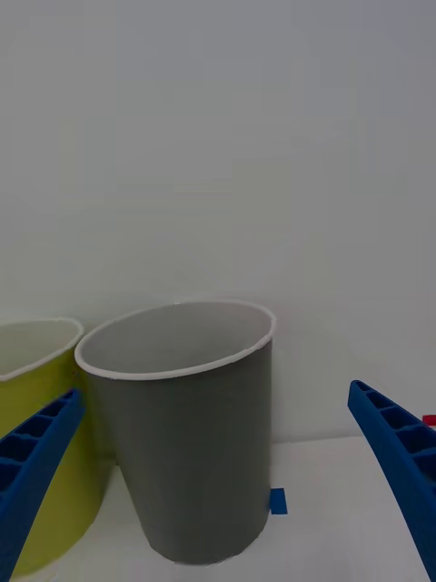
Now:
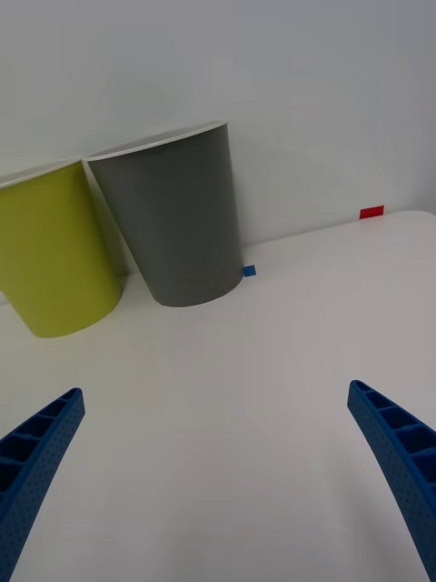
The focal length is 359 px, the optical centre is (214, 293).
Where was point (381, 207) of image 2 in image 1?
out of view
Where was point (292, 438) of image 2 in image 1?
out of view
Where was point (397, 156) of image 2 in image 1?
out of view
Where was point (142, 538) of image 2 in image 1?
out of view
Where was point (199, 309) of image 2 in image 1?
[203, 573]
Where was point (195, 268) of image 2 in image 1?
[206, 517]
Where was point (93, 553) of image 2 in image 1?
out of view
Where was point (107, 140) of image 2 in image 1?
[119, 304]
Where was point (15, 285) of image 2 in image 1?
out of view
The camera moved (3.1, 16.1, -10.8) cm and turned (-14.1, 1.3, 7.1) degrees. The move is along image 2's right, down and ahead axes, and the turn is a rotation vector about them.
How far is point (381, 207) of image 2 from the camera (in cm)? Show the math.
Same point in image 1: out of view, so can't triangulate
Depth ≈ 65.3 cm
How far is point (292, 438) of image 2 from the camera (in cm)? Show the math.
Same point in image 1: out of view, so can't triangulate
Depth ≈ 29.8 cm
